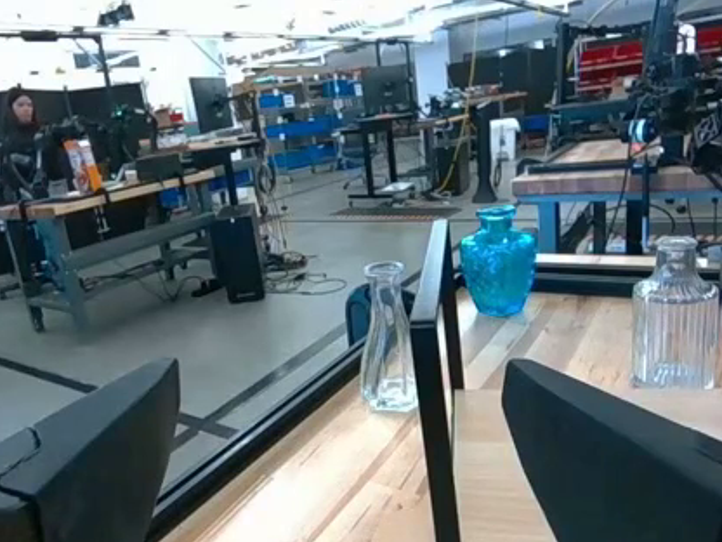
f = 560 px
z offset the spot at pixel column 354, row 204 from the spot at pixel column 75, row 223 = 1.90 metres
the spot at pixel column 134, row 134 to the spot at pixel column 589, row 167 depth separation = 1.51 metres
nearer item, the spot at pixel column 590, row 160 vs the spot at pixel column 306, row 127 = the spot at pixel column 590, row 160
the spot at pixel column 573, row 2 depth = 4.51 metres
